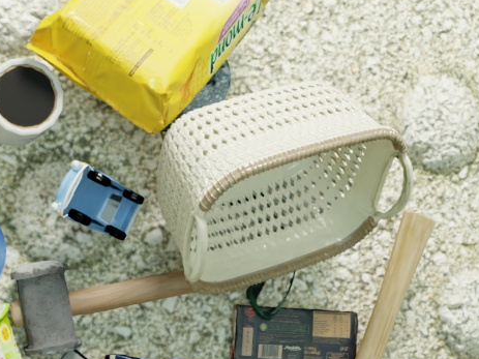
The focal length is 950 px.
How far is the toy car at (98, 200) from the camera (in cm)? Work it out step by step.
Edges: (60, 183), (133, 219)
Actual span ~ 8.2 cm
Apparent span = sqrt((133 - 60)**2 + (219 - 183)**2) = 81 px
Depth = focal length * actual span / apparent span = 950 * 8.2 / 81 = 96.2 cm
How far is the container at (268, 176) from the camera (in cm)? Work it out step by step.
Edges: (163, 218), (401, 137)
Actual span ~ 25.5 cm
Apparent span = sqrt((401 - 163)**2 + (218 - 137)**2) = 251 px
Depth = focal length * actual span / apparent span = 950 * 25.5 / 251 = 96.5 cm
